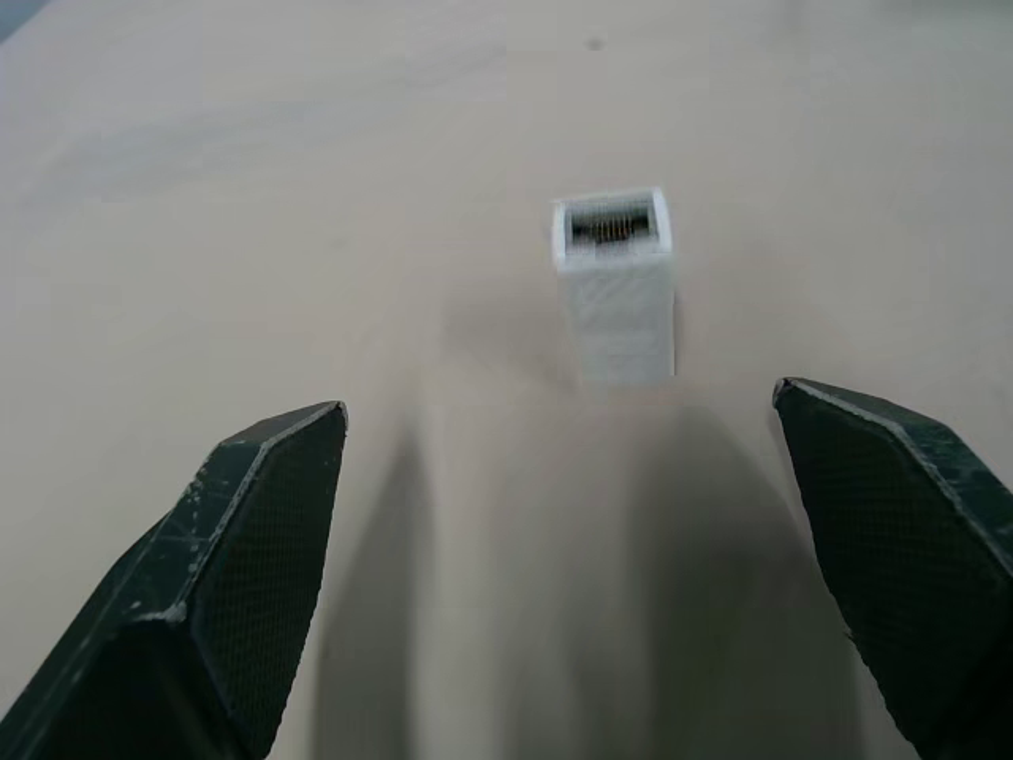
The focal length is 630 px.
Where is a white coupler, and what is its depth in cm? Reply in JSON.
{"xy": [613, 284], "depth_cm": 10.5}
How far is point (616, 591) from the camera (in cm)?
9.8
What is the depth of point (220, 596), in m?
0.061
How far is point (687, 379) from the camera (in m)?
0.119
